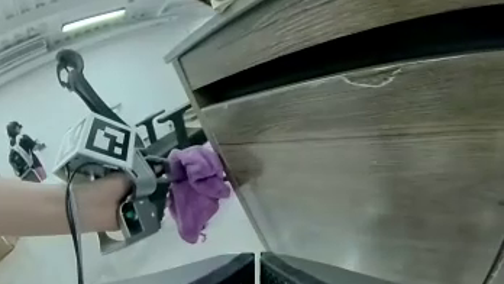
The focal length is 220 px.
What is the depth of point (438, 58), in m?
0.121
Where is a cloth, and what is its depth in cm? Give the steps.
Position in the image: (194, 187)
Edge pixels: (179, 149), (209, 220)
Span in pixels = √((209 - 179)² + (220 - 149)²) = 77 px
Actual span ≈ 13.0 cm
Distance from the camera = focal length · actual span / span in pixels = 220 · 13.0 / 77 = 37.1 cm
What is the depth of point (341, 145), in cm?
20.9
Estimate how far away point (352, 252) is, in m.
0.282
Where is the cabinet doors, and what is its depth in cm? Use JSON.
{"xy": [399, 168], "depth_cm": 18.2}
